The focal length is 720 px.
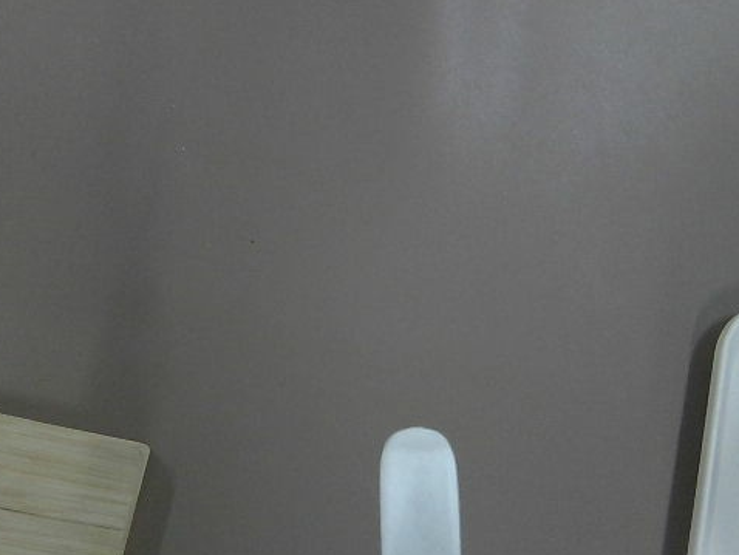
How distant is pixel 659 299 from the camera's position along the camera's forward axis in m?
0.366

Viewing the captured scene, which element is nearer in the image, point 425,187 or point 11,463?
point 11,463

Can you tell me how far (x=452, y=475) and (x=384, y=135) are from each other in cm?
23.6

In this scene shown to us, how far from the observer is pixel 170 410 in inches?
12.24

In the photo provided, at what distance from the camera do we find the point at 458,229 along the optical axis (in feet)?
1.156

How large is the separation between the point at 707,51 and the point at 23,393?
0.388m

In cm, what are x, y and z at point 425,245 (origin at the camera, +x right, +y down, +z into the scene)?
(2.7, -1.6, 34.8)

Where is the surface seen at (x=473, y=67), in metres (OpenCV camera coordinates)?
(0.053, -0.108, 0.371)

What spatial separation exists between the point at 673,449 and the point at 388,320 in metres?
0.155

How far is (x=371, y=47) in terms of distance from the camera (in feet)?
1.190

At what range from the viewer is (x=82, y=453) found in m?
0.286

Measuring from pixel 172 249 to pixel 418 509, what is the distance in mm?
215

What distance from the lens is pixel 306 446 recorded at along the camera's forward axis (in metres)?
0.319

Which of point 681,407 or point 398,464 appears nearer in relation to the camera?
point 398,464

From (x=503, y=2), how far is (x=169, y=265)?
0.220 m

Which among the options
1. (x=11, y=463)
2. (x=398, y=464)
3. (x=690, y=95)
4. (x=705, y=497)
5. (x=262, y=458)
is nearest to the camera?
(x=398, y=464)

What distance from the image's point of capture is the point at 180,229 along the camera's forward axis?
0.327 m

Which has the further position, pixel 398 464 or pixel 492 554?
pixel 492 554

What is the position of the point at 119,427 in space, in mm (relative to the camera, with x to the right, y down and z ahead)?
(-106, 64, 306)

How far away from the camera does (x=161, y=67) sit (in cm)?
34.0

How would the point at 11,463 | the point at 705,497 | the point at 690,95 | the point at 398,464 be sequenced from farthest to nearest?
the point at 690,95
the point at 705,497
the point at 11,463
the point at 398,464

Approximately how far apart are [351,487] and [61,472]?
0.396 ft

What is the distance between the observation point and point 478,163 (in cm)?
36.2
